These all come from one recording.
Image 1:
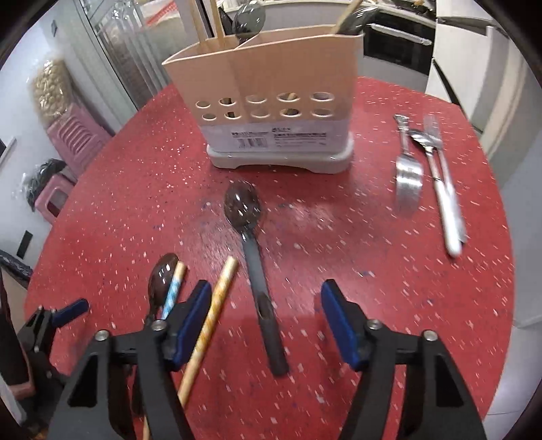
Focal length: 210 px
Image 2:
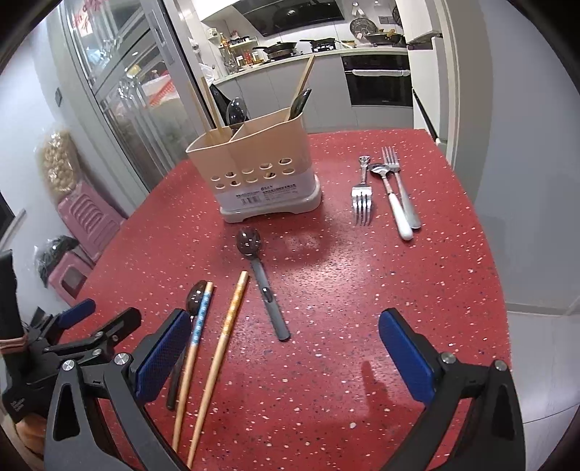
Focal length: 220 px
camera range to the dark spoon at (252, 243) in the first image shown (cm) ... 16.7
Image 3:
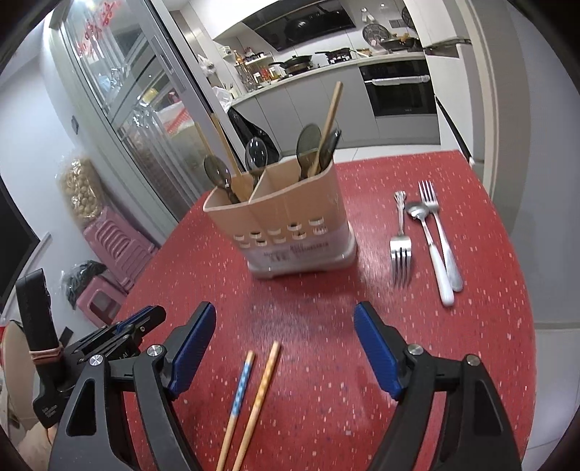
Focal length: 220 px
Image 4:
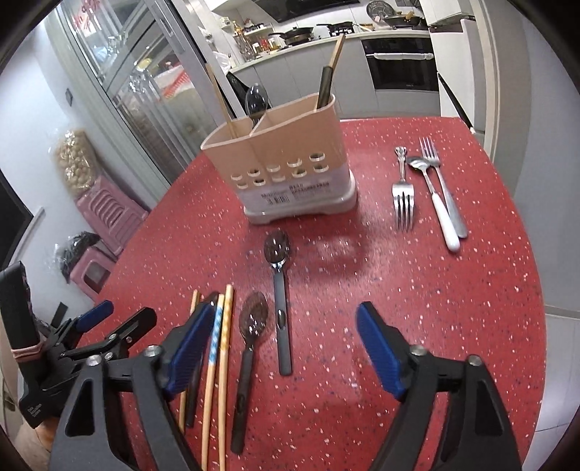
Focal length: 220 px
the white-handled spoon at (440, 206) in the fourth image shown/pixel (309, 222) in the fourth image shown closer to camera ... white-handled spoon at (440, 206) in the fourth image shown
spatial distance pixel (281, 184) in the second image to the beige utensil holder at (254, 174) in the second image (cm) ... 3.8
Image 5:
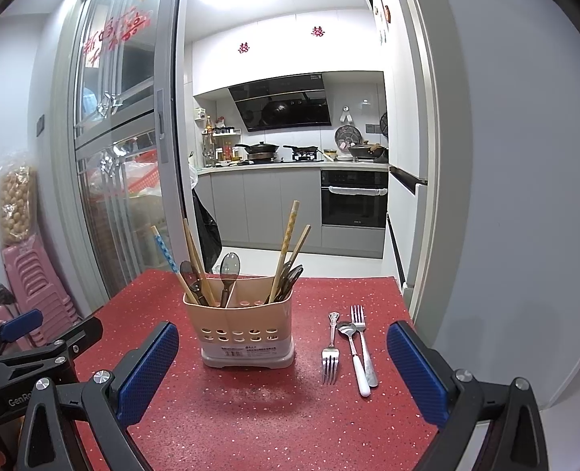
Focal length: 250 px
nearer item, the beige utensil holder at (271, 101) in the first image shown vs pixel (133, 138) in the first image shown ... beige utensil holder at (271, 101) in the first image shown
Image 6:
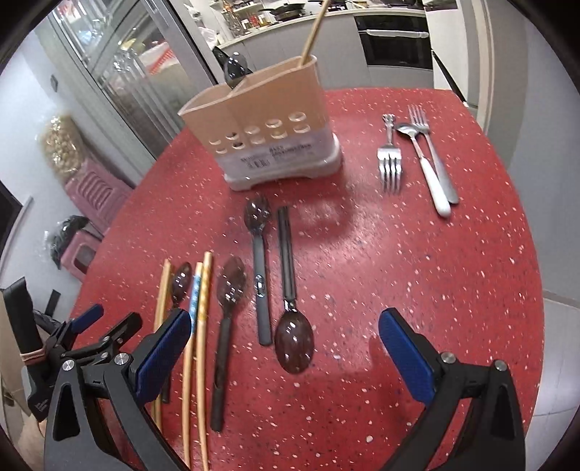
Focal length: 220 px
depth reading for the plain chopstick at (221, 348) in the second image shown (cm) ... 20.2
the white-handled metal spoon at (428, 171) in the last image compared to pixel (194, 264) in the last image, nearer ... white-handled metal spoon at (428, 171) in the last image
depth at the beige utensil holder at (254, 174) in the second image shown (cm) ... 27.1
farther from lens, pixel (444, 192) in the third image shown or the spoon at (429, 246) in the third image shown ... pixel (444, 192) in the third image shown
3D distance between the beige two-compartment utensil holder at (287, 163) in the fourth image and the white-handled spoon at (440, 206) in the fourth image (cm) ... 18.1
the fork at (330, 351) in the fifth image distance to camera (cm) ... 36.3
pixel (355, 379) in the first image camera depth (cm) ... 10.8
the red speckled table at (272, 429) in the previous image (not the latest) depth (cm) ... 24.8
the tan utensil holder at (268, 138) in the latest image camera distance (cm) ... 21.5
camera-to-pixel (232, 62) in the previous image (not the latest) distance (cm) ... 190.1
